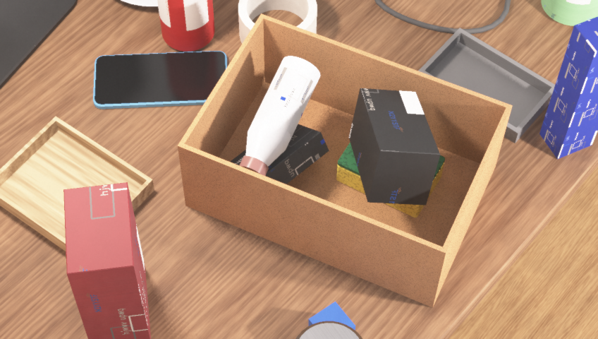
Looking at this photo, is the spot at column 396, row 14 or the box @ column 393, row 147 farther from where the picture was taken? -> The spot at column 396, row 14
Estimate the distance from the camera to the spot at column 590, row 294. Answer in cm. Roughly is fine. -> About 218 centimeters
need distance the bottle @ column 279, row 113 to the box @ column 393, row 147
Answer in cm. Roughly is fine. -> About 14 centimeters
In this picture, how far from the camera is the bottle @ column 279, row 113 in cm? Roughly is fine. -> About 125 centimeters
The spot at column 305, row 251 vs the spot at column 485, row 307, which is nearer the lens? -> The spot at column 305, row 251
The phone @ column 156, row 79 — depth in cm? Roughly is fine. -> About 140 centimeters
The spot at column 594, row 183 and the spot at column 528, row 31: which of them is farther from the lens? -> The spot at column 594, row 183
